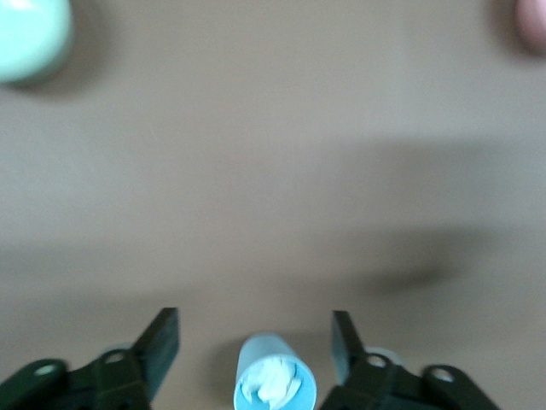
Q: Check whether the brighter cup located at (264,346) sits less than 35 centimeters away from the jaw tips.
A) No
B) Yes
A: B) Yes
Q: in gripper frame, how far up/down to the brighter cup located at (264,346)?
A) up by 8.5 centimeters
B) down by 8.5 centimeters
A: B) down by 8.5 centimeters
